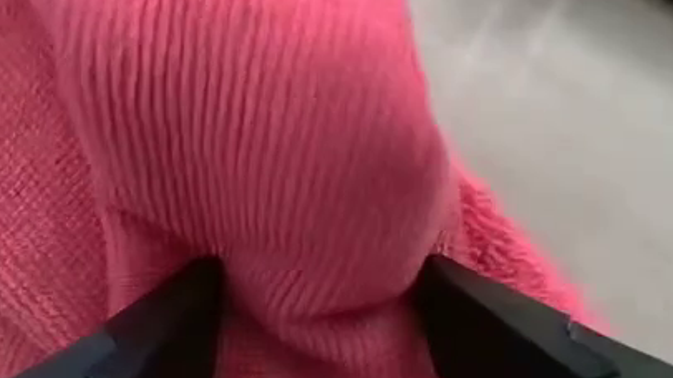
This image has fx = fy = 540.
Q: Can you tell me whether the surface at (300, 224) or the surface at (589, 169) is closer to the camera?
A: the surface at (300, 224)
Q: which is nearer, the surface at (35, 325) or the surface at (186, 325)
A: the surface at (186, 325)
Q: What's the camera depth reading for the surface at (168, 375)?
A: around 7 centimeters
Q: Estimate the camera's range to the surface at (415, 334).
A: around 11 centimeters
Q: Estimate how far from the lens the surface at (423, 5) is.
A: around 14 centimeters
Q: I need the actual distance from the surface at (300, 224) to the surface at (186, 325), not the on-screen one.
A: around 3 centimeters
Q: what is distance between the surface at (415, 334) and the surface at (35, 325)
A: around 8 centimeters
